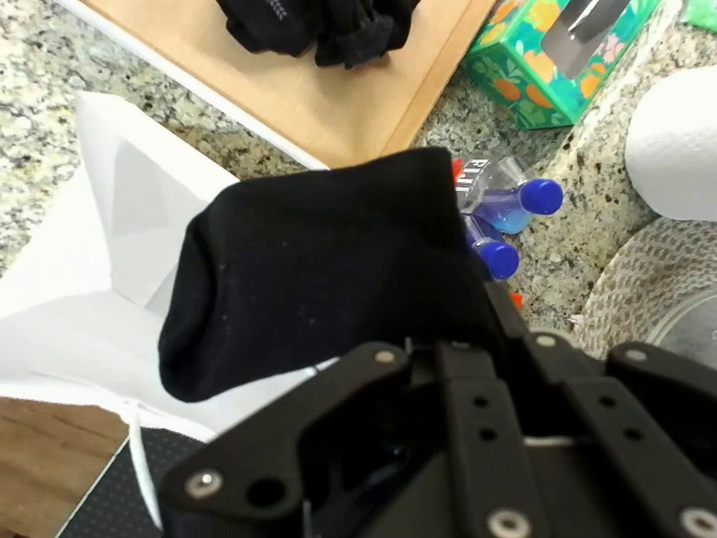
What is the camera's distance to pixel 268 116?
53.9 centimetres

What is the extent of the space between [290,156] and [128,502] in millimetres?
1249

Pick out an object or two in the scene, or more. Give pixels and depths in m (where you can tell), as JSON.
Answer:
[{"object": "black sock", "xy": [322, 270], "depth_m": 0.154}, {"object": "bag", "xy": [61, 322]}]

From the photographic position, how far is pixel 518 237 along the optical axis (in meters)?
0.529

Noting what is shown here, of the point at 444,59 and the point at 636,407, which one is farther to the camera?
the point at 444,59

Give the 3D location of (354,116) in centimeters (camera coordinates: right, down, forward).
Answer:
(-0.4, -15.8, 56.6)

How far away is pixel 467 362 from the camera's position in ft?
0.392

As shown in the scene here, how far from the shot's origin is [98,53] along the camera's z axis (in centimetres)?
48.5

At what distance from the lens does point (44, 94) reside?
1.566ft

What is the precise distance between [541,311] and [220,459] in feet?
1.662

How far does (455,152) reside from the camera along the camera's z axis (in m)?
0.616

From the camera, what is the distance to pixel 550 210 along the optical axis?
0.459 m

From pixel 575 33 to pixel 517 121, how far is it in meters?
0.113

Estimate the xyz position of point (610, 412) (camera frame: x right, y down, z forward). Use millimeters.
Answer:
(44, 25, 95)

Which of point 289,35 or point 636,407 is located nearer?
point 636,407

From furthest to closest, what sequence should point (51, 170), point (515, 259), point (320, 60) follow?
point (320, 60) → point (51, 170) → point (515, 259)

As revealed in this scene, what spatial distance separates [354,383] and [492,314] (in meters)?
0.047

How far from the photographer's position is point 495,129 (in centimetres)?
62.7
